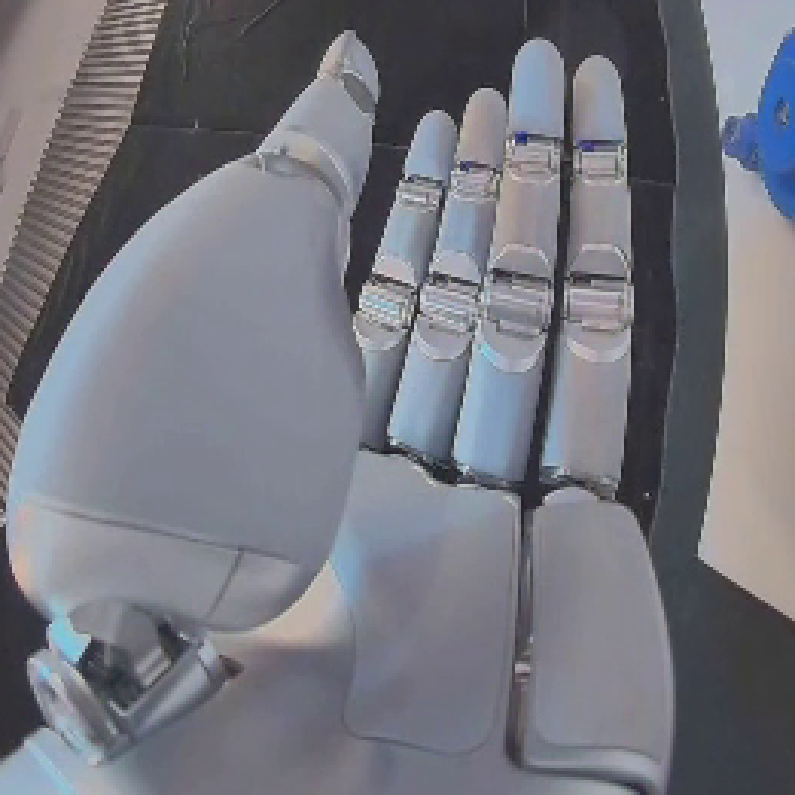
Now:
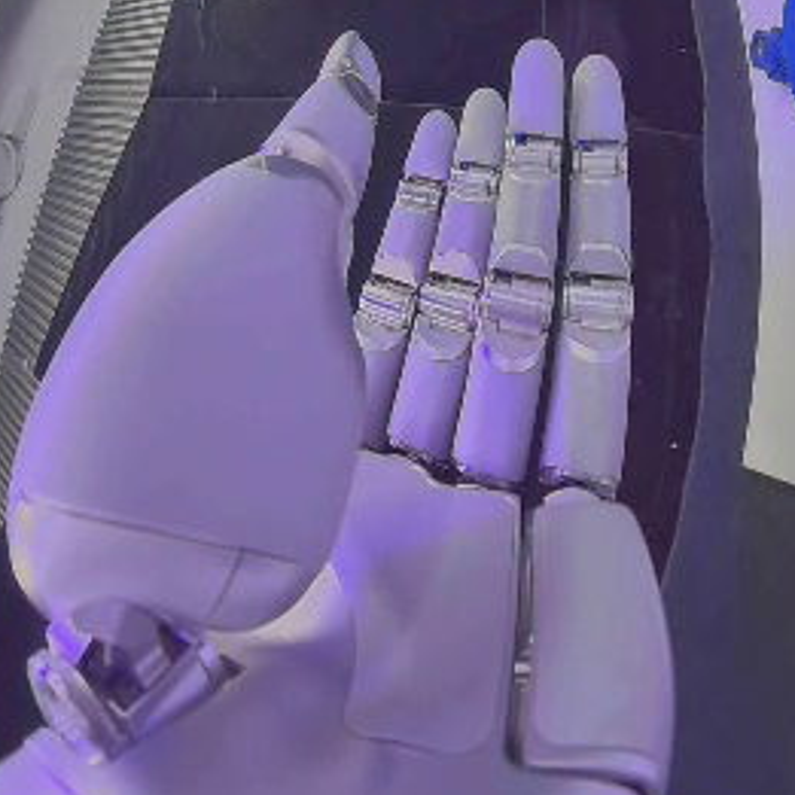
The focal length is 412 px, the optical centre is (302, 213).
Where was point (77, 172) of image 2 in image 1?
[57, 196]
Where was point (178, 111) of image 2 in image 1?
[158, 141]
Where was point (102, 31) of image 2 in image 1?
[86, 55]
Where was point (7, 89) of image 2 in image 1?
out of view
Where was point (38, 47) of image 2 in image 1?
[22, 66]
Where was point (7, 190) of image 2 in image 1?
out of view
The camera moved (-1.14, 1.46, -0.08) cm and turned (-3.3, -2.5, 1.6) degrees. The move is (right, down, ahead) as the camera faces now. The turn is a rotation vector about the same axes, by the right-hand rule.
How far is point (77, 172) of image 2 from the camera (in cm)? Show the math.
Match in image 1: (57, 196)
Lens distortion: too large to triangulate
Estimated depth ≈ 128.4 cm
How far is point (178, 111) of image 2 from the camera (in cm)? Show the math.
Match in image 1: (158, 141)
Lens distortion: too large to triangulate
Estimated depth ≈ 106.9 cm
